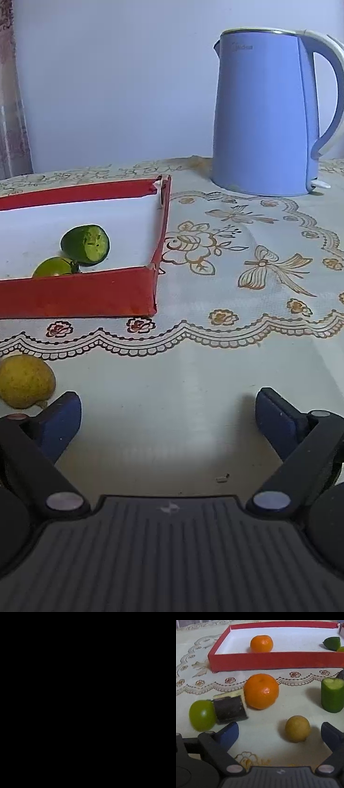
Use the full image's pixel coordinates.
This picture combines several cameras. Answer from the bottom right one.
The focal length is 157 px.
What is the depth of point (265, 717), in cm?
17.7
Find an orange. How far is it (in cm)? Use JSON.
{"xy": [261, 643], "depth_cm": 27.8}
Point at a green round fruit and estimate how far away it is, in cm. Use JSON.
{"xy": [202, 715], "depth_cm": 14.3}
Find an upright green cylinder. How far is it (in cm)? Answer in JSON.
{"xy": [333, 695], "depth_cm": 17.3}
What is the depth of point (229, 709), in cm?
15.2
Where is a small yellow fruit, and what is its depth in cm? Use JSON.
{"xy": [297, 729], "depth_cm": 14.0}
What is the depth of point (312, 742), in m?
0.149
